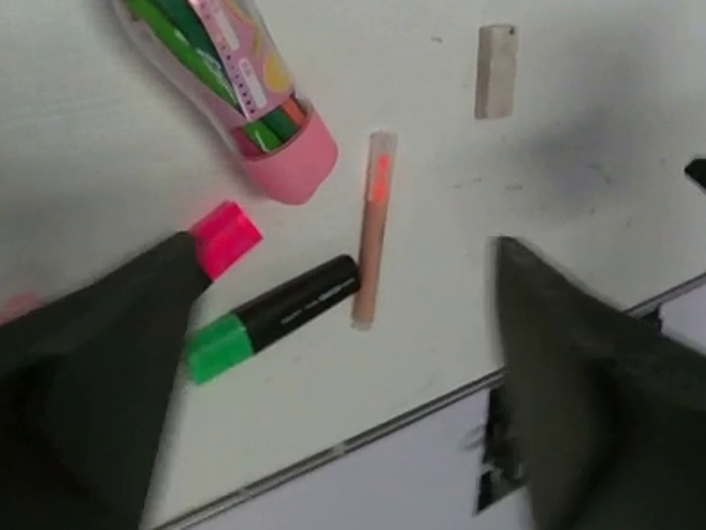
Looking down the gripper's axis, the fingertips are behind the small eraser near x=496, y=38 by 23.3 centimetres.
From the hand's current position, the small eraser near x=496, y=38 is to the right.
